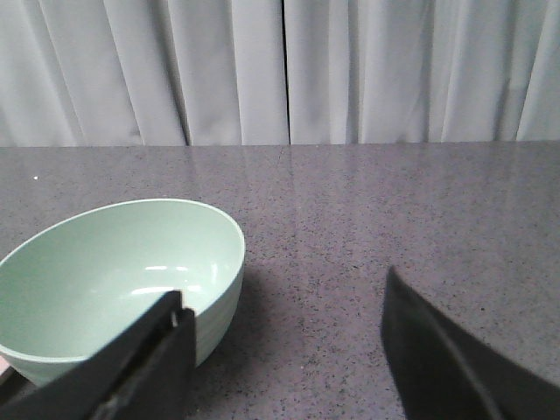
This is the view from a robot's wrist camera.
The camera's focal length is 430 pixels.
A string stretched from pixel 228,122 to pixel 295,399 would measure 56.8 cm.
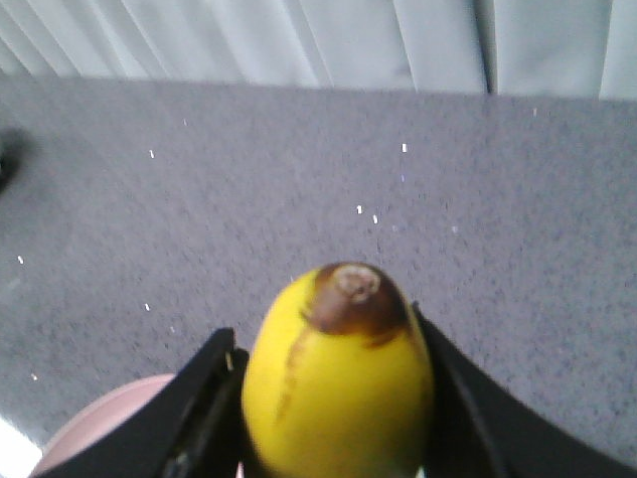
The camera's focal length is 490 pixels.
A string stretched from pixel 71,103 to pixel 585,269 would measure 83.6 cm.
